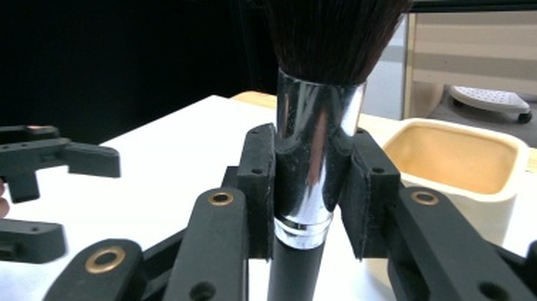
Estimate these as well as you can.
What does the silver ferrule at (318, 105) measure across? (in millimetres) about 20 millimetres
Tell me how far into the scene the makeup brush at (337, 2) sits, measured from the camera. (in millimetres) about 60 millimetres
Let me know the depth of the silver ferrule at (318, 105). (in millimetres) about 75 millimetres
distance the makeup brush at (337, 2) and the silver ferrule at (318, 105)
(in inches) about 0.9 inches
